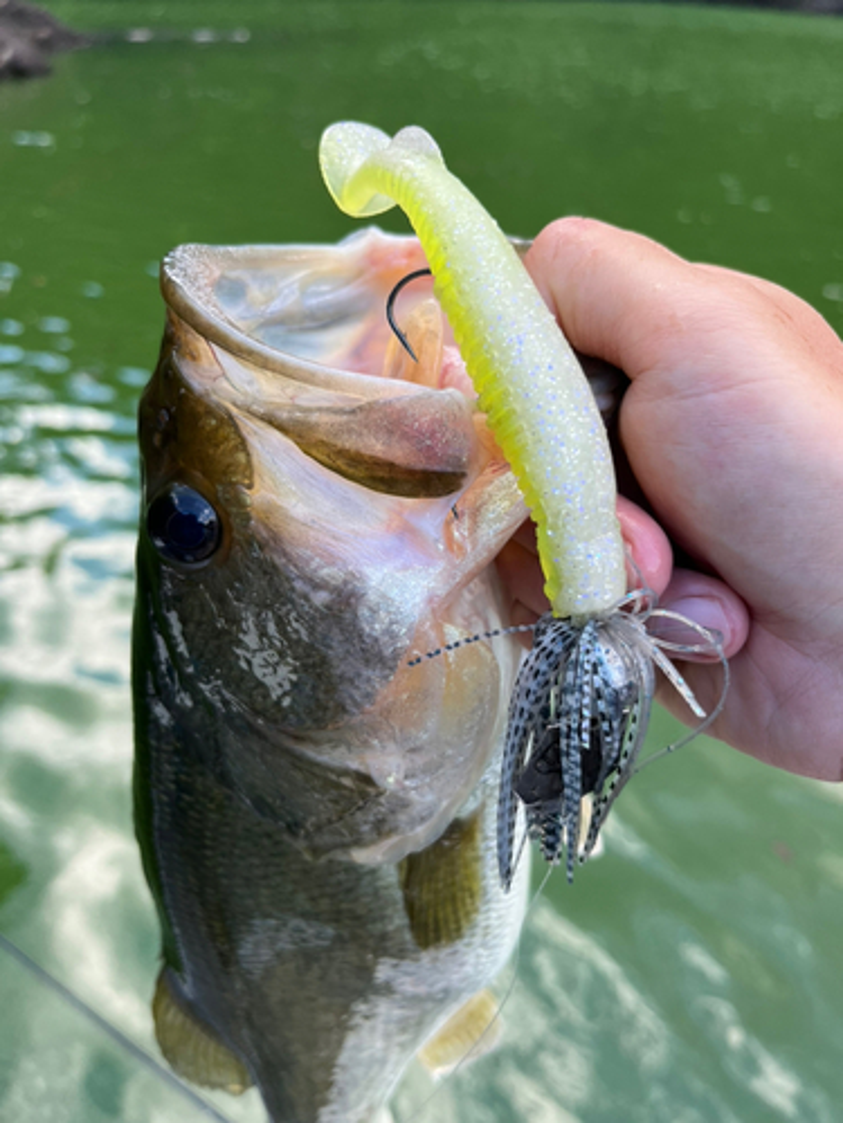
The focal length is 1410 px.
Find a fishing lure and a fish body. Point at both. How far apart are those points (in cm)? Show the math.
Fishing lure: at (556, 486), depth ~ 24.2 cm
Fish body: at (315, 674), depth ~ 28.2 cm
Difference in the image plane ~ 5.7 cm
Depth difference = 28.2 - 24.2 = 4.0 cm
Distance = sqrt(difference in the image plane**2 + depth difference**2) = sqrt(5.7**2 + 4.0**2) = 7.0 cm
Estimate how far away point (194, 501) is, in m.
0.28
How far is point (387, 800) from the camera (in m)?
0.30
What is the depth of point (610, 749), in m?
0.26
